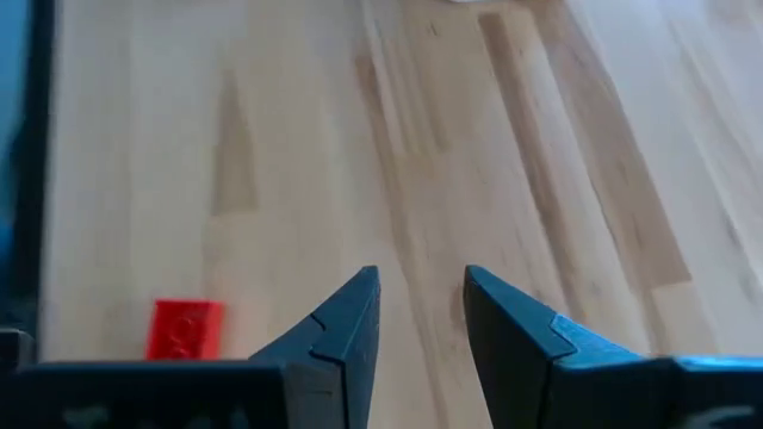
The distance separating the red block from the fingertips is 165mm.
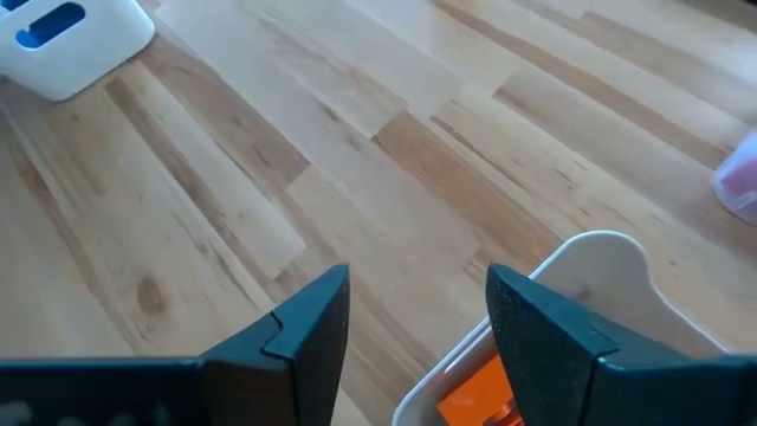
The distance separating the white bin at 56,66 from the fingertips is 418mm.
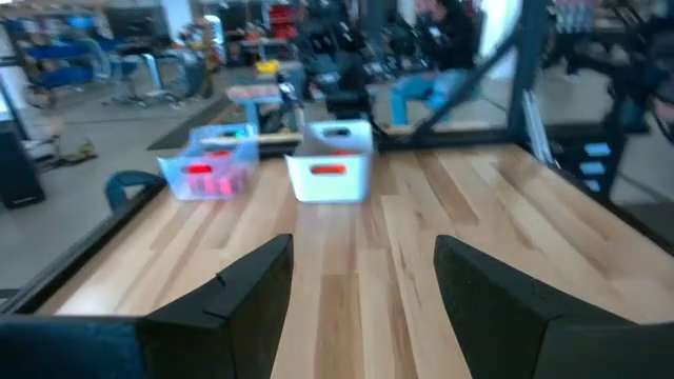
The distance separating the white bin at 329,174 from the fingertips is 430mm.
